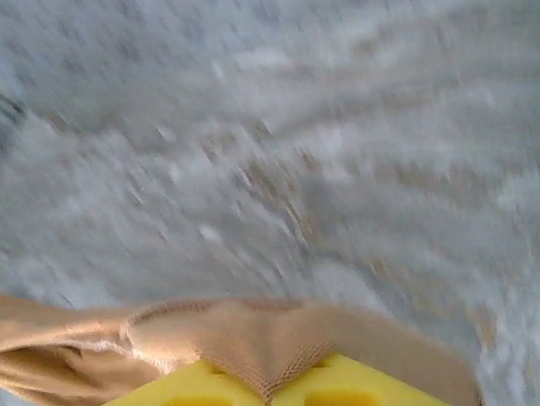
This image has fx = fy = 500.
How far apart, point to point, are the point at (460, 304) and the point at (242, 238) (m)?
About 0.227 m apart.
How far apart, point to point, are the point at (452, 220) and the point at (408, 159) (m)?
About 0.078 m apart.
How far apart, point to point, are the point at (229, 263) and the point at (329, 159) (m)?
About 0.153 m apart.
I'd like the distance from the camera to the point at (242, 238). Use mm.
Maybe 539 mm.
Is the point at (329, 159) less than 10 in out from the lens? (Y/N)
N
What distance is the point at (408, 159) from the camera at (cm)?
The camera is 49.0 cm from the point at (408, 159).
